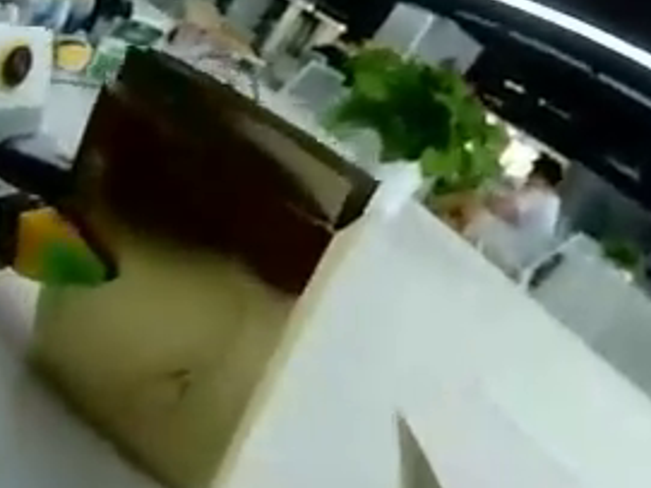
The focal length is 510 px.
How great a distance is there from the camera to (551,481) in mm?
390

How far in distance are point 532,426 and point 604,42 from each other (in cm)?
430.1

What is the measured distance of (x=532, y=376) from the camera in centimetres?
62.7

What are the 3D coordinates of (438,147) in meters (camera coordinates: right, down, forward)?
(0.194, -0.174, 0.888)

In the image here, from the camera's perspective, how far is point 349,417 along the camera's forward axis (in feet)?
1.144

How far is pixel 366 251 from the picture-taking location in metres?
0.750

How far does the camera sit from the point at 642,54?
135.33 inches

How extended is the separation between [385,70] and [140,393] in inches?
31.45

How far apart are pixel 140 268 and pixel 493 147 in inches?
33.57

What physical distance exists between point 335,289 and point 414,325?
103 millimetres

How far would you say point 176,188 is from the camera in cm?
19.0

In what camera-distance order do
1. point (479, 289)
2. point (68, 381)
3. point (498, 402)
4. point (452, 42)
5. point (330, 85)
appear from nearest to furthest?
1. point (68, 381)
2. point (498, 402)
3. point (479, 289)
4. point (330, 85)
5. point (452, 42)

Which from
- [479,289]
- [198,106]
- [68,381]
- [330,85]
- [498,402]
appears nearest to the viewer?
[198,106]

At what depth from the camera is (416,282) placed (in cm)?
73.4

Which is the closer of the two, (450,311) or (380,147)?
(450,311)

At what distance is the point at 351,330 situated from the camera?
18.96 inches

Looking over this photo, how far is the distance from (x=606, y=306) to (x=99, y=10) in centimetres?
132.6

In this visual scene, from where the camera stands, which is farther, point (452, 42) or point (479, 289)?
point (452, 42)

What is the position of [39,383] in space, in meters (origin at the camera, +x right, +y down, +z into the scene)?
(-0.157, 0.062, 0.234)

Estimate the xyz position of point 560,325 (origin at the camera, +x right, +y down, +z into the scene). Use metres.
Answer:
(0.515, 0.174, 1.028)

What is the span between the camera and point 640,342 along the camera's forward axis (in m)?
1.034

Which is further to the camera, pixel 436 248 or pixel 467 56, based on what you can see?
pixel 467 56

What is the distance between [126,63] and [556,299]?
124.7 centimetres
